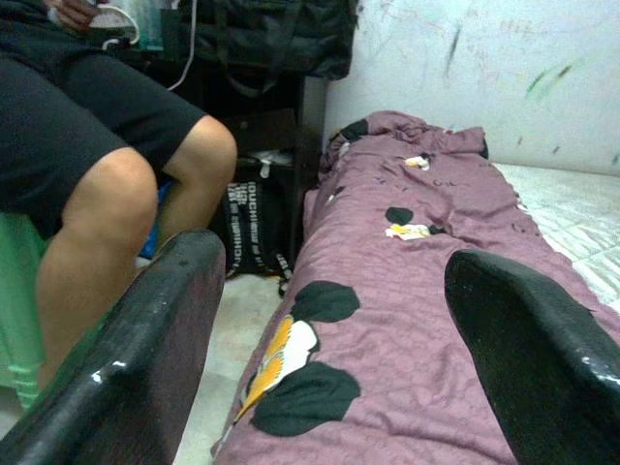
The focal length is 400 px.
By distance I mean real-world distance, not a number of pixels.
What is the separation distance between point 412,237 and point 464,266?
60.8 cm

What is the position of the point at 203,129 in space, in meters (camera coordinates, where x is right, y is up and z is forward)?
(-0.197, 0.183, 0.710)

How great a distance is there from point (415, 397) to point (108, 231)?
0.413 meters

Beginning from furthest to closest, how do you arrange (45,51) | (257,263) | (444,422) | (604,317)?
(257,263) > (45,51) > (604,317) > (444,422)

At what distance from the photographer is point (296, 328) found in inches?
18.49

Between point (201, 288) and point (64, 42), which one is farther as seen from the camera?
point (64, 42)

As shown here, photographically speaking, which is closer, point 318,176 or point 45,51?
point 45,51

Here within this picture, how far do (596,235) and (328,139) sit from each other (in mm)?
818

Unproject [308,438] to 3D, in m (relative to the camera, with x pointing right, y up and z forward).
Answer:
(-0.004, -0.164, 0.308)

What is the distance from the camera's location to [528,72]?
1.230m

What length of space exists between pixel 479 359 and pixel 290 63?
980 millimetres

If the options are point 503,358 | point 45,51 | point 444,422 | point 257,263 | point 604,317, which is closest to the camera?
point 503,358

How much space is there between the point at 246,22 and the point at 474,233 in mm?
713

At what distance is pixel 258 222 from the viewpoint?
1.196 meters

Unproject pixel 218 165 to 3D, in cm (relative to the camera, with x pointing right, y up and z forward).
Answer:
(-17.2, 11.9, 71.5)

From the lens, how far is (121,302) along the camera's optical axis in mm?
65

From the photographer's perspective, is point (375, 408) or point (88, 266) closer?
point (375, 408)

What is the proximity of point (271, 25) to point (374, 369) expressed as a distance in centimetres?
84.1

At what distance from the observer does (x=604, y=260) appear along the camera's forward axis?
2.272 ft

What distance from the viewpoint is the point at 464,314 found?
9.5cm

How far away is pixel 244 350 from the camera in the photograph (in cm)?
96.7

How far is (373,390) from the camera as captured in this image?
354mm

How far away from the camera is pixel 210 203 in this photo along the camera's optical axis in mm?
765
